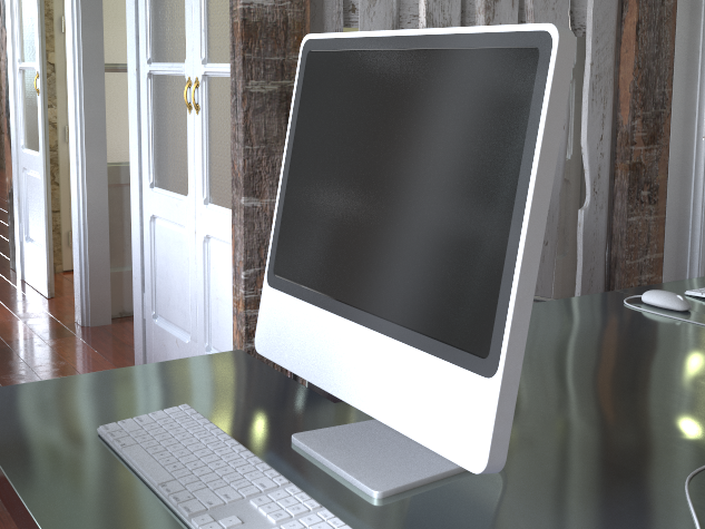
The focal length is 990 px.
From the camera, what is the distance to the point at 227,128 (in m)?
3.05

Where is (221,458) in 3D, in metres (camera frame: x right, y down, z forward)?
(-0.14, 0.21, 1.11)

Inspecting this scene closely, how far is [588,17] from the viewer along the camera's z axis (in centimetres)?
285

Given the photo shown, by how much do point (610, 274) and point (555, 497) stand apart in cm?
213

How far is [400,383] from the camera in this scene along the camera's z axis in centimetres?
102

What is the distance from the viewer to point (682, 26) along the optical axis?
2981 millimetres

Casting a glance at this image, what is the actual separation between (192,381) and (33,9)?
4003 millimetres

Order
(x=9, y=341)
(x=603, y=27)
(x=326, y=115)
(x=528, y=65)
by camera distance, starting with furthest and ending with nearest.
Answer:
1. (x=9, y=341)
2. (x=603, y=27)
3. (x=326, y=115)
4. (x=528, y=65)

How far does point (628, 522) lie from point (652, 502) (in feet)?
0.19

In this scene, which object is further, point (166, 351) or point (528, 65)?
point (166, 351)

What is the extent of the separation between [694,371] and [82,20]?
11.5 ft

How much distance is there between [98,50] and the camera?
434 centimetres

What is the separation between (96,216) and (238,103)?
236 cm

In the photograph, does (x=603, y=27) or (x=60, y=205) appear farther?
(x=60, y=205)

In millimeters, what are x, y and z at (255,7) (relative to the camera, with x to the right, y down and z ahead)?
(-222, -591, 2245)

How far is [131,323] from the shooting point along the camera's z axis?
4.61 meters

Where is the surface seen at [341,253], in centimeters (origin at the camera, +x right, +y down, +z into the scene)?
(-1, -1, 114)

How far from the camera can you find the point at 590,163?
2937mm

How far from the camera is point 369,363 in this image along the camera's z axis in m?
1.08

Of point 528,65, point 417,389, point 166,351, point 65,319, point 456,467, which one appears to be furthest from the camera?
point 65,319

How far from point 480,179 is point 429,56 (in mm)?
168

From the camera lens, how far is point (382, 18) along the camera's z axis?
8.12 ft

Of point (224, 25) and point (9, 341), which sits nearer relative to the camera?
point (224, 25)
